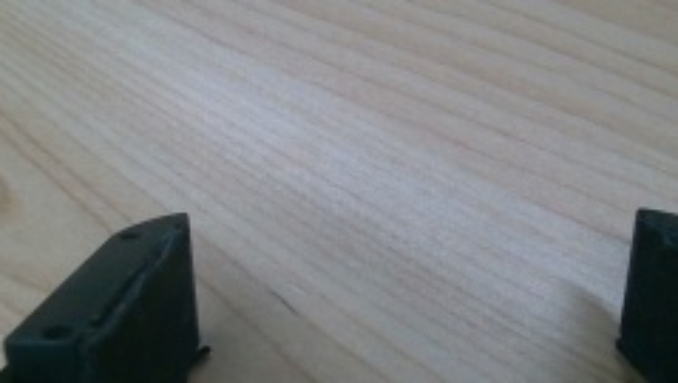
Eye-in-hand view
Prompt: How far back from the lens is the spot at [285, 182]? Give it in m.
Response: 0.12

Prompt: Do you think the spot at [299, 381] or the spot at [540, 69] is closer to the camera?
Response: spot at [299, 381]

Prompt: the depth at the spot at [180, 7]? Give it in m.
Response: 0.15

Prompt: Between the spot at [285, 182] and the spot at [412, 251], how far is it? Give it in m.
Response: 0.03

